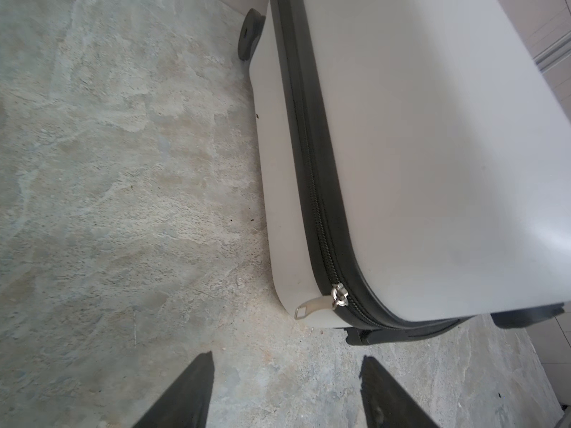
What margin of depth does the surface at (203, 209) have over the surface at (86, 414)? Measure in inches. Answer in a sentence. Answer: I'd say 4 inches.
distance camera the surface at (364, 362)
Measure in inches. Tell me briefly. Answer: About 3 inches from the camera.
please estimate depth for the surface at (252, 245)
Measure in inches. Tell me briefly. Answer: About 10 inches.
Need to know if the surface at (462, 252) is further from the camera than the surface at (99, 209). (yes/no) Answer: No
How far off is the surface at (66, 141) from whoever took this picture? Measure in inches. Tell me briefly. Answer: 8 inches, roughly.
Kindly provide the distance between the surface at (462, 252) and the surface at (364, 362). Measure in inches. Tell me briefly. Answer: Roughly 2 inches.
